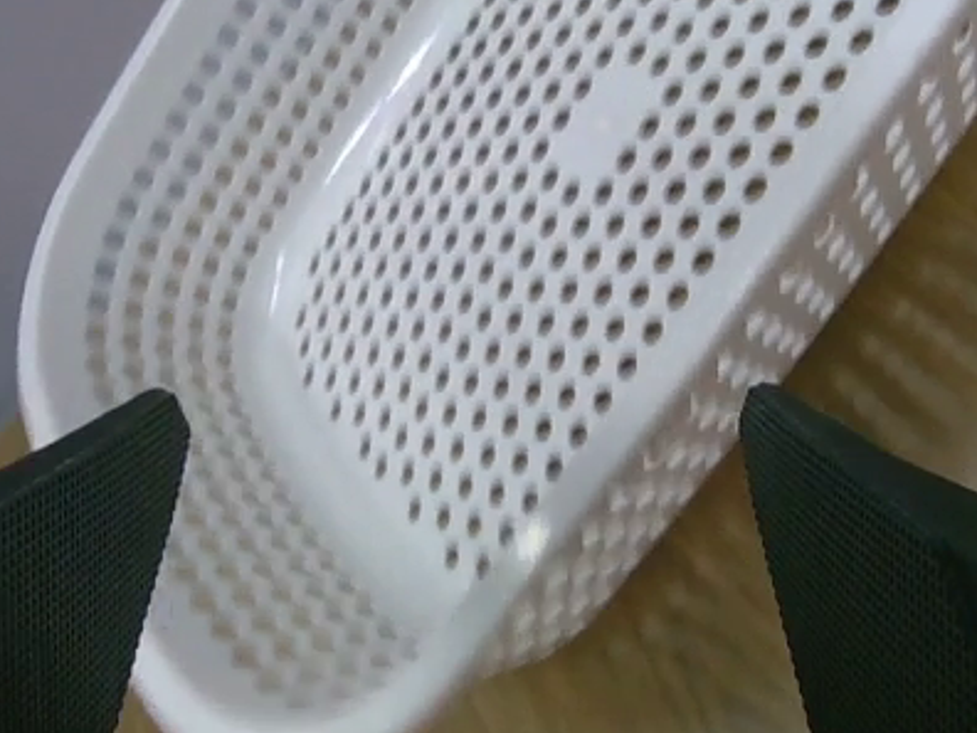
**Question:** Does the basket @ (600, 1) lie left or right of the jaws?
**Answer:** right

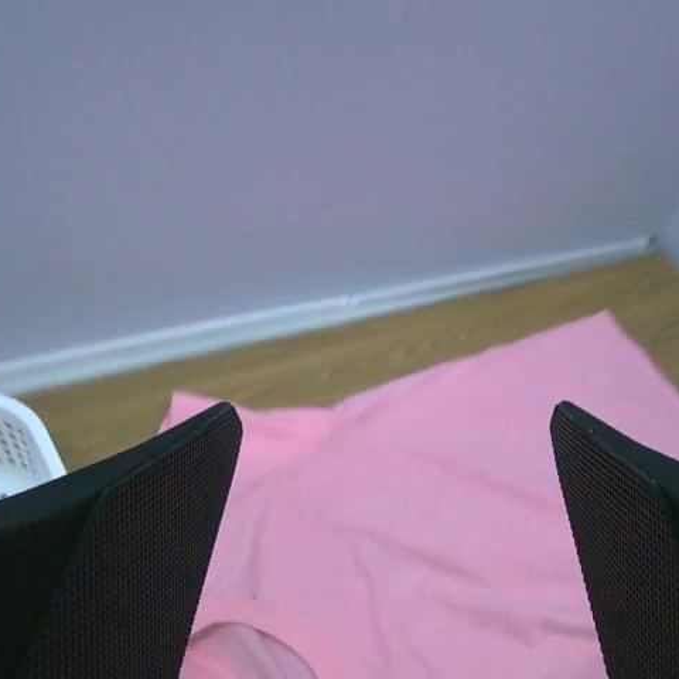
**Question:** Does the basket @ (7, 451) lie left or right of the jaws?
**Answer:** left

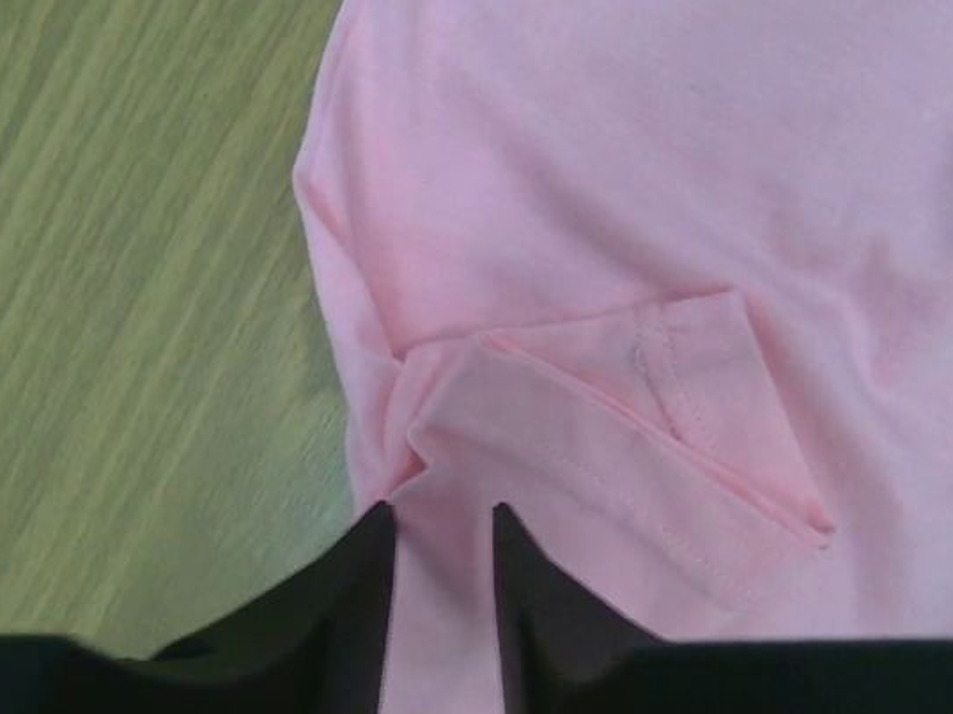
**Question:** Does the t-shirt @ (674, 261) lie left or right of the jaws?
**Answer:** right

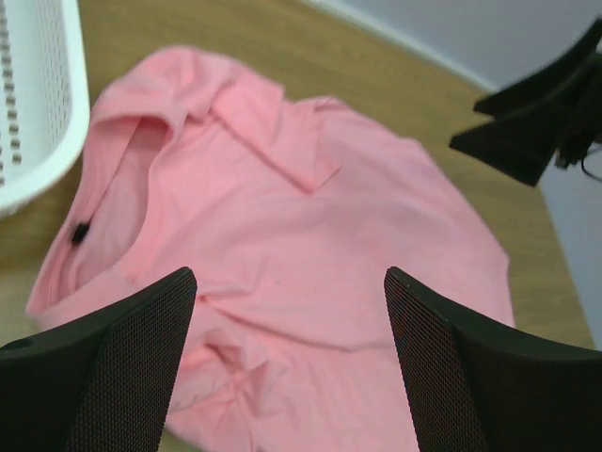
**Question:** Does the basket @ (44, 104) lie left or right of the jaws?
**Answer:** left

